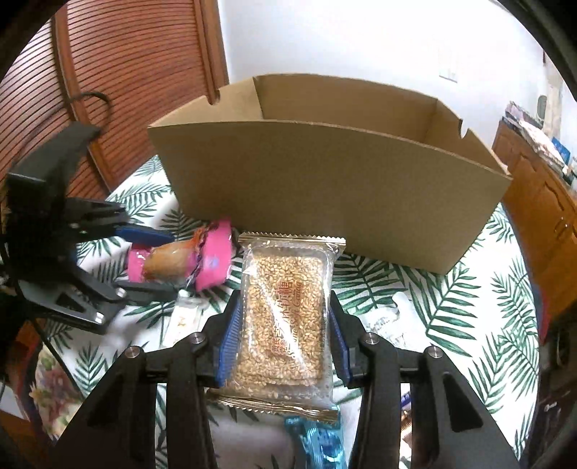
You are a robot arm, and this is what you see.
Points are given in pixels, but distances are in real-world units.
**Question:** If I drew a straight line from the point at (382,242) to the point at (196,201), how long would it be?
**Answer:** That's roughly 20.0 cm.

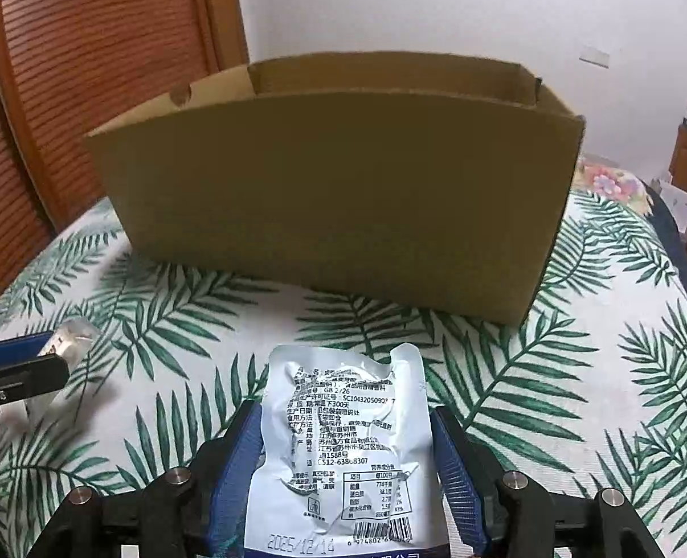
**Question:** If I drew a straight line from the point at (306,227) to the point at (482,307), how long would it be?
**Answer:** That's roughly 10.7 cm.

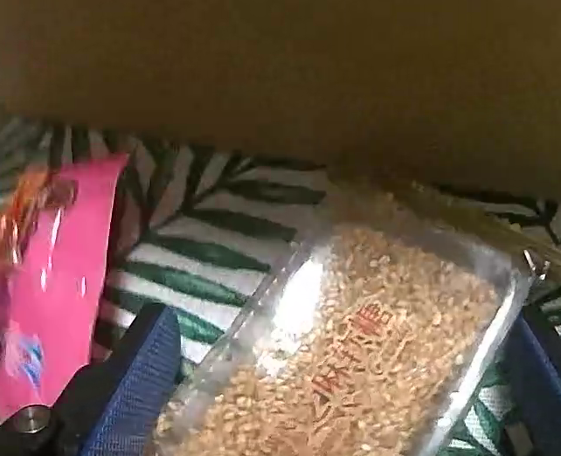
**Question:** If I drew a straight line from the point at (453,3) to the point at (482,256), how long would it be?
**Answer:** That's roughly 5.6 cm.

